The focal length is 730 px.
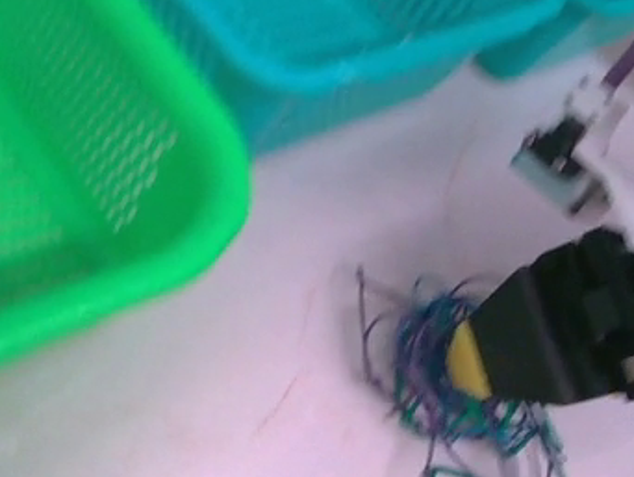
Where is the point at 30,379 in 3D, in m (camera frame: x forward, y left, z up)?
(0.301, 0.122, -0.060)

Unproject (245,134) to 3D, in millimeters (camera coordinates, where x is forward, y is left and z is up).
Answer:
(368, 36, 52)

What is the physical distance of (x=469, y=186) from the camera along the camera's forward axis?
490 mm

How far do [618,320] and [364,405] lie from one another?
0.129 metres

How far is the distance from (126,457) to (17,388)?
54 mm

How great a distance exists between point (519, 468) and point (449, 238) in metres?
0.144

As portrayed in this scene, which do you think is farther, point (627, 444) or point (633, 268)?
point (627, 444)

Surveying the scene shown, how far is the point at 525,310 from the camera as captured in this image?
12.07 inches

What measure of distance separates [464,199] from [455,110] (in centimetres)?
8.5

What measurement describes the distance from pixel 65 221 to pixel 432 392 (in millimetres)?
200

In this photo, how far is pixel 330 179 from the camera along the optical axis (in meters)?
0.443

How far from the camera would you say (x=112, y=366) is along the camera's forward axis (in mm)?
319

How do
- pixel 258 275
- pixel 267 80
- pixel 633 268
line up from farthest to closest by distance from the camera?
pixel 258 275
pixel 267 80
pixel 633 268

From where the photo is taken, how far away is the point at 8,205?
342 mm

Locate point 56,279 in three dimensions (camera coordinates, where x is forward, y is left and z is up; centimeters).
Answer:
(32.9, 12.0, -1.9)

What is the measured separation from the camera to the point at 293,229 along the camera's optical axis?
1.339 ft

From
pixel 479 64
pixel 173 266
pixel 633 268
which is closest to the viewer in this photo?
pixel 173 266

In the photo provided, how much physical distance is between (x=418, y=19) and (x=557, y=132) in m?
0.222

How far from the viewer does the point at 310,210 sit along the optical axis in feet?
1.384

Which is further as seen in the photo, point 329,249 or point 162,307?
point 329,249

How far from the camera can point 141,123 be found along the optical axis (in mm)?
312

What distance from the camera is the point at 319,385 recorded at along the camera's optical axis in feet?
1.169

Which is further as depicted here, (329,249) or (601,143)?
(329,249)
